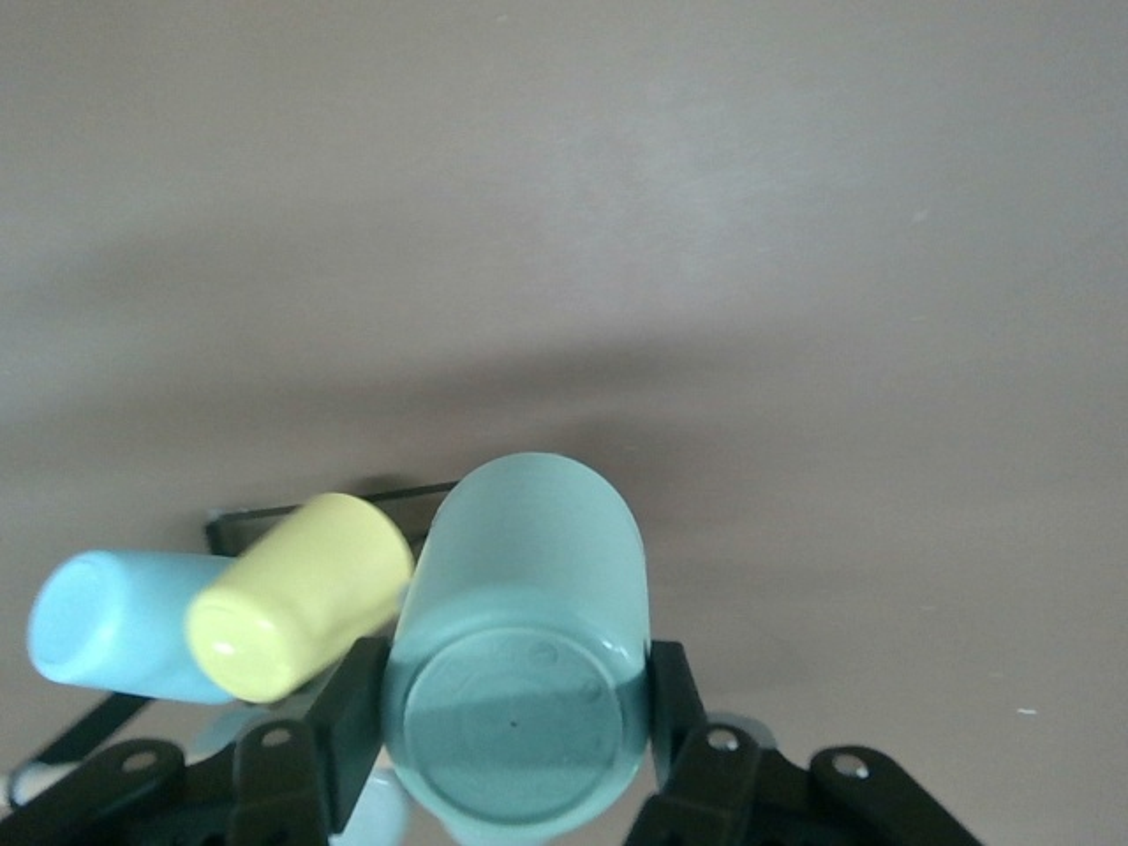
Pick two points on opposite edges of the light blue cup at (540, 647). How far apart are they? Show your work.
Physical span ≈ 5.4 cm
Edge pixels: (393, 647), (647, 647)
Apparent span = 647 - 393 = 254 px
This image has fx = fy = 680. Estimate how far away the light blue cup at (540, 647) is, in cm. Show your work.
Distance = focal length × physical span / apparent span = 680 × 5.4 / 254 = 14.5 cm
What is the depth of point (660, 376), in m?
0.405
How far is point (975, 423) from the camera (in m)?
0.399
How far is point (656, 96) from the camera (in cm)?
37.1
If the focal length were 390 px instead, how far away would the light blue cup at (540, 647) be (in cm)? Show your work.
Distance = focal length × physical span / apparent span = 390 × 5.4 / 254 = 8.3 cm
